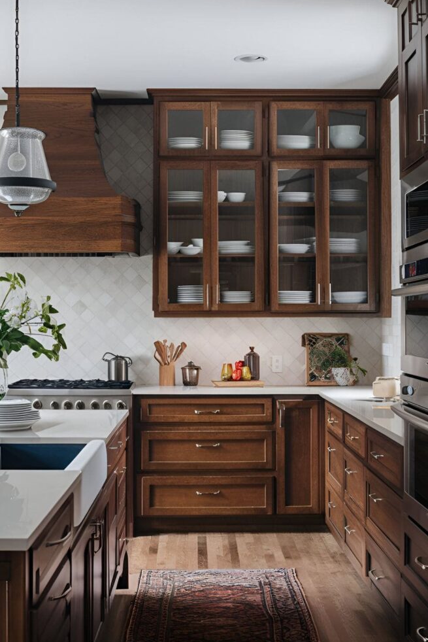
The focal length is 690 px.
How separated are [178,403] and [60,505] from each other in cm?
264

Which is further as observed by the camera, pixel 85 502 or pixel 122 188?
pixel 122 188

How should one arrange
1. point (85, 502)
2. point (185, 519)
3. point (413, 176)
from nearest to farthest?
point (85, 502) → point (413, 176) → point (185, 519)

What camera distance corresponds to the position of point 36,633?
1.53 metres

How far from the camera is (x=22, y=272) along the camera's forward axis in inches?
195

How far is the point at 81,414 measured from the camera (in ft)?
10.7

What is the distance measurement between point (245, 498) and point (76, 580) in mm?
2428

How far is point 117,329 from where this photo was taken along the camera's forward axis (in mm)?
4936

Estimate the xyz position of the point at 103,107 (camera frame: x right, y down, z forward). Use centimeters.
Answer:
(-78, -151, 492)

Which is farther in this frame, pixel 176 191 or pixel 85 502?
pixel 176 191

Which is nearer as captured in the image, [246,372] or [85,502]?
[85,502]

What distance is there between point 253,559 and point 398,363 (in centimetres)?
159

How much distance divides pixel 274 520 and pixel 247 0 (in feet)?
9.96

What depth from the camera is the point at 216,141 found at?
460 cm

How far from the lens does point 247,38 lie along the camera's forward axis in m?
3.75

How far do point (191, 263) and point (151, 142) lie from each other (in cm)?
99

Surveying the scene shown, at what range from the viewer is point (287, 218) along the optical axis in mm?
4616

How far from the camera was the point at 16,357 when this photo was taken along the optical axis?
16.2ft

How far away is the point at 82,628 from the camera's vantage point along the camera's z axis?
2.21 metres

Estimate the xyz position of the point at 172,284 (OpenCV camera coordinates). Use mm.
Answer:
(-278, -245, 4607)

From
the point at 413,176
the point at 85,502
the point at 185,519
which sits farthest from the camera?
the point at 185,519

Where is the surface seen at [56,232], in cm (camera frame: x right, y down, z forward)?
(-101, -57, 444)

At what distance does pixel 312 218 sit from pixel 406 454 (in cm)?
232
